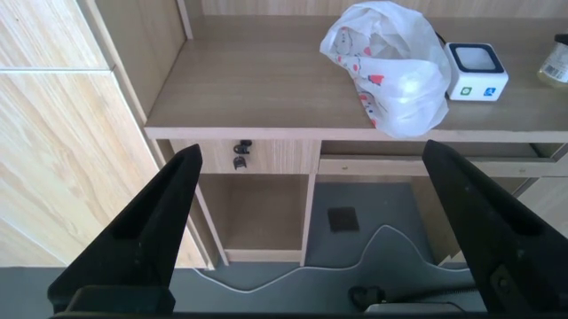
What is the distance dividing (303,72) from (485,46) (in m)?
0.361

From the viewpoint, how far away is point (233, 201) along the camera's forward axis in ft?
3.309

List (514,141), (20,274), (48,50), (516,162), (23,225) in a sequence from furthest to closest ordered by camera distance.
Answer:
(20,274) → (23,225) → (516,162) → (514,141) → (48,50)

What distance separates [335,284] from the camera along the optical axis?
0.989m

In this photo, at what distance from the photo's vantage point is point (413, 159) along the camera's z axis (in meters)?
0.599

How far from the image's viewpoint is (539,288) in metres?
0.069

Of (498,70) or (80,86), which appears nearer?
(80,86)

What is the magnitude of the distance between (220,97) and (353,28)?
311mm

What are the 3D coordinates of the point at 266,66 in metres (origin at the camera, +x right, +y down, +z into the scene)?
(-0.043, -0.206, 0.625)

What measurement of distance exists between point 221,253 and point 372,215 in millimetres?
591

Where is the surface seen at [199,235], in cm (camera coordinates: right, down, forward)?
(-23.7, 19.8, 78.9)

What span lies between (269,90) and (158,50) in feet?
0.715

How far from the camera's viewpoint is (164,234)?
94mm

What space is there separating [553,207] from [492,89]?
17.32 inches

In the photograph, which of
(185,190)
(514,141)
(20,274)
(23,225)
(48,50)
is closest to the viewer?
(185,190)

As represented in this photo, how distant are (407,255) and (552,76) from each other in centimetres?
71.7

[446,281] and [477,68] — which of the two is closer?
[477,68]

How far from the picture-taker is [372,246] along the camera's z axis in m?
1.075

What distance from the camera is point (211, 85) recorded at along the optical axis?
57.6 cm

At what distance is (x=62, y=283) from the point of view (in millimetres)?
69

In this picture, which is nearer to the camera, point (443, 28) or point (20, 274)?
point (443, 28)

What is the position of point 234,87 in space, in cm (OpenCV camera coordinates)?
(-10.2, -14.7, 57.5)

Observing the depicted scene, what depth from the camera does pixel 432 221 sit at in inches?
42.44
